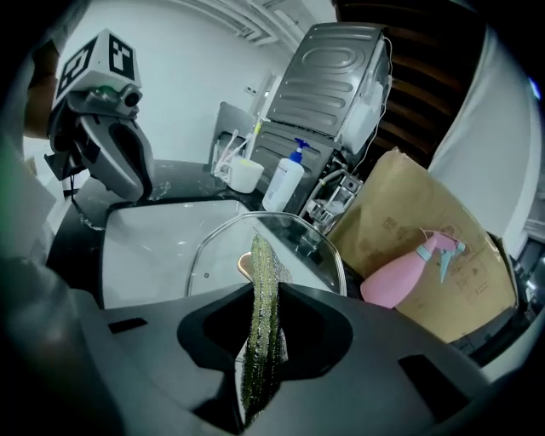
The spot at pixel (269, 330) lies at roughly 6.8cm from the camera.
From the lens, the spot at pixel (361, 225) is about 26.3cm away.
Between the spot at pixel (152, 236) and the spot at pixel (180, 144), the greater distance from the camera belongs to the spot at pixel (180, 144).
